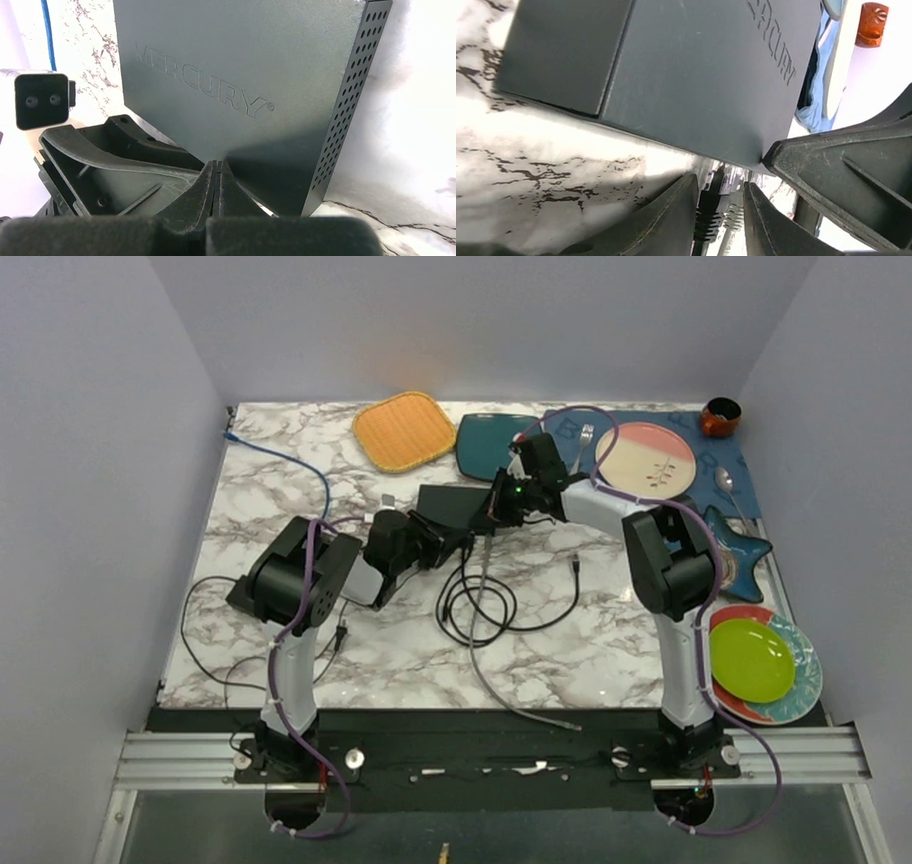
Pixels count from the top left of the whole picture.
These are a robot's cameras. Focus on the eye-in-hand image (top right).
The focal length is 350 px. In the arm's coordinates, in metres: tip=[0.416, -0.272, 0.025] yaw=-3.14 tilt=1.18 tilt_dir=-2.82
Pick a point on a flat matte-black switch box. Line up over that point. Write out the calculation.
Flat matte-black switch box: pixel (688, 25)
Where the gripper would land: (696, 186)
Offset right in the image ≈ -0.039 m
Offset up in the image ≈ 0.079 m
Image right, in the arm's axes = (cos(yaw), sin(yaw)) = (cos(-3.14), sin(-3.14)) = (-1.000, -0.002)
Image up, in the arm's axes = (-sin(yaw), cos(yaw)) = (0.002, -1.000)
Move = offset right × image right + offset up × image up = -0.039 × (-1.000, -0.002) + 0.079 × (0.002, -1.000) = (0.039, -0.079) m
New position = tip + move = (0.416, -0.272) + (0.039, -0.079) = (0.455, -0.351) m
Distance to move = √(0.039² + (-0.079)²) = 0.088 m
Already lined up (within 0.02 m)? 0.088 ≥ 0.02, so no
